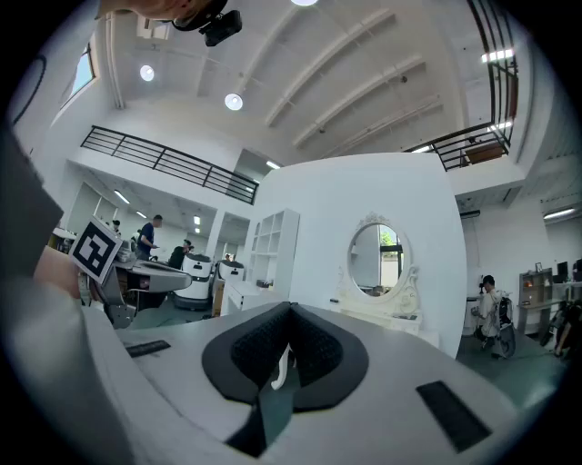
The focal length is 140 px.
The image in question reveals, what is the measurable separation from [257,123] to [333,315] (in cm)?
639.0

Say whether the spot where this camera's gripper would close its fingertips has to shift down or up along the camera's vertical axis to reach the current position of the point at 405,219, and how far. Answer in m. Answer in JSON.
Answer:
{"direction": "up", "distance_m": 0.140}

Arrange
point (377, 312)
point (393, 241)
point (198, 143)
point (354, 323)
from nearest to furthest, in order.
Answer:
point (354, 323)
point (377, 312)
point (393, 241)
point (198, 143)

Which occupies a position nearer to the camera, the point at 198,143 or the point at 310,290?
the point at 310,290

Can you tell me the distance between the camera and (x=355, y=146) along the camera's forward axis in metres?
4.841

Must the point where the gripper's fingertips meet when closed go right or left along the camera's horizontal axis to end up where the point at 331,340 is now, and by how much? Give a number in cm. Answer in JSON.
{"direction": "right", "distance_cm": 2.9}

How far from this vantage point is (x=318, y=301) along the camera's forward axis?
125.9 cm

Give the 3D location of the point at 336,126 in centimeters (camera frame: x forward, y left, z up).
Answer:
(419.4, -165.5, 384.8)

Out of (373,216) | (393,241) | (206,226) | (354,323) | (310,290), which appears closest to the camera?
(354,323)

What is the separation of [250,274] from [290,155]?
505.7 cm

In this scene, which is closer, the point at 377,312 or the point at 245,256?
the point at 377,312

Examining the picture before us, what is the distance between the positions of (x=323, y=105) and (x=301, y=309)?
5.713m

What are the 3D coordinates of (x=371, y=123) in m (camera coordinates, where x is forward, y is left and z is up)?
(3.750, -2.842, 3.839)

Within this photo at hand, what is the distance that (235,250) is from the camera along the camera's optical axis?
565.7cm

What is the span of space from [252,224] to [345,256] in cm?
300.6

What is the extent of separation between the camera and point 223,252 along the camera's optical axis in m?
5.450

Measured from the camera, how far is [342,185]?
4.735 feet

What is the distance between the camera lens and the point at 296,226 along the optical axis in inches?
74.72

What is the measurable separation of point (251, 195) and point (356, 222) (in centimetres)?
365.7

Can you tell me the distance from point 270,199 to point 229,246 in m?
3.549

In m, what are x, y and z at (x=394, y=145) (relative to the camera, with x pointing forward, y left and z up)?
(3.938, -3.830, 3.207)

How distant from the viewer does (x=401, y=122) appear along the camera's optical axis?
318.6 centimetres

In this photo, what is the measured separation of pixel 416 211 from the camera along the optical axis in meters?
0.776

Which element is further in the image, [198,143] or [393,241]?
[198,143]

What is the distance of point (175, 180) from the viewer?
280.1 centimetres

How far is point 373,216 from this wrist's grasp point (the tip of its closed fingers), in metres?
1.145

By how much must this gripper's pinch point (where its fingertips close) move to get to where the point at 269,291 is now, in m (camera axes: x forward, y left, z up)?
(1.228, 0.221, -0.573)
